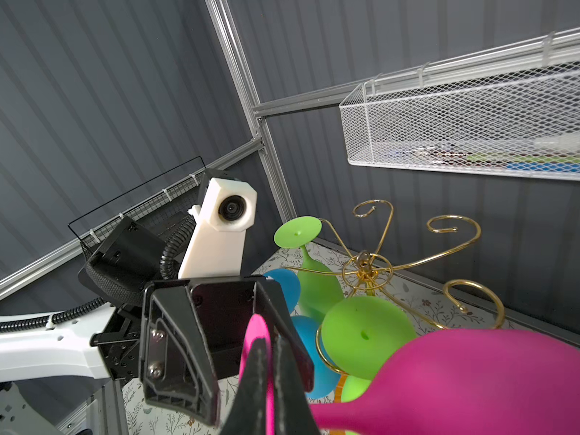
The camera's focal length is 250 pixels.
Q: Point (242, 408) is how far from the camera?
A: 6.2 cm.
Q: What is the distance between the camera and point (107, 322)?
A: 25.4 cm from the camera.
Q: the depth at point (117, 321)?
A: I'd say 26.0 cm.
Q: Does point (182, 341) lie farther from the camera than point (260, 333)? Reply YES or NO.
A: YES
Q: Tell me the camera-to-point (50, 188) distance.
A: 51.9 cm, roughly.
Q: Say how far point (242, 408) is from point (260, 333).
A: Just about 4.1 cm.
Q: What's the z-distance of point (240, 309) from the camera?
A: 19.3 cm, roughly.
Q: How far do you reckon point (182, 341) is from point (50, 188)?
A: I'd say 63.9 cm.
